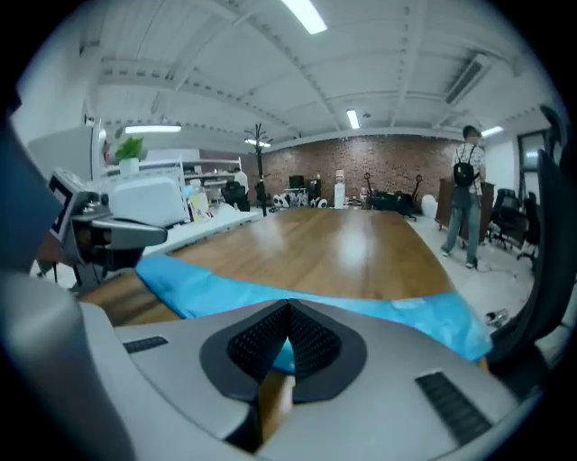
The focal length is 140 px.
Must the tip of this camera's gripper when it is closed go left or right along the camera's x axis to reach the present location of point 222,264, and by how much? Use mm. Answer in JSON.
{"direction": "left", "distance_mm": 130}

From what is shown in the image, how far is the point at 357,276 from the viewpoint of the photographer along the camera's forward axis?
0.197m

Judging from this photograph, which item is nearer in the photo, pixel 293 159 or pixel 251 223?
pixel 251 223

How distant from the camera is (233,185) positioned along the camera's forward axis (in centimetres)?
258.1

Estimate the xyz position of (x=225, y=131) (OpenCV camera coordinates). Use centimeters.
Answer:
(-182.1, -293.7, 331.7)

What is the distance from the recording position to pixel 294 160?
4693 mm

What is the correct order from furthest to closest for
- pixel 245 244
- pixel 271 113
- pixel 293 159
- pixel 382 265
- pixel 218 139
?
pixel 293 159
pixel 218 139
pixel 271 113
pixel 245 244
pixel 382 265

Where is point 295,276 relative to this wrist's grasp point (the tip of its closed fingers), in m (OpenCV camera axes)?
(0.020, 0.025, 0.110)

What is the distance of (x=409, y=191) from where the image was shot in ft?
10.059

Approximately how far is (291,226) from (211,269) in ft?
0.973

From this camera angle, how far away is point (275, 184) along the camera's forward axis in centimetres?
537.8

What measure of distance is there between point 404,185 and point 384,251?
447.5 centimetres

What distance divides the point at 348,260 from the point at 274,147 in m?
5.701

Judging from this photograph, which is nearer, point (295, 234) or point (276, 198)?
point (295, 234)

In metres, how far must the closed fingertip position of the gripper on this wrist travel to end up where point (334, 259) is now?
0.177

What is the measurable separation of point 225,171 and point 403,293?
4.561m

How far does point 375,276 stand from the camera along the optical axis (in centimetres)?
18.9

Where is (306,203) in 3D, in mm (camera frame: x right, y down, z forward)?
(569, -779, 4039)

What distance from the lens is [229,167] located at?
424.8 centimetres

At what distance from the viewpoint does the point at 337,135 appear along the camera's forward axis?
368.1cm

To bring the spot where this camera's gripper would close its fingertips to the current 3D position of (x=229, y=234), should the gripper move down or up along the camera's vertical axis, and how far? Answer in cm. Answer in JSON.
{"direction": "up", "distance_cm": 3.6}

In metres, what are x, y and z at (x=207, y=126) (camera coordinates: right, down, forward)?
(-2.128, -2.775, 2.819)

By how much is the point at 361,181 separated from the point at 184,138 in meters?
5.256

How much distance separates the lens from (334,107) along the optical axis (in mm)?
2521

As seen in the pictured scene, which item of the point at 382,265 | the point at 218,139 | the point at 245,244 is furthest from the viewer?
the point at 218,139

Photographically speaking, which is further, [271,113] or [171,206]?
[271,113]

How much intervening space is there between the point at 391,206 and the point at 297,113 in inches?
130.46
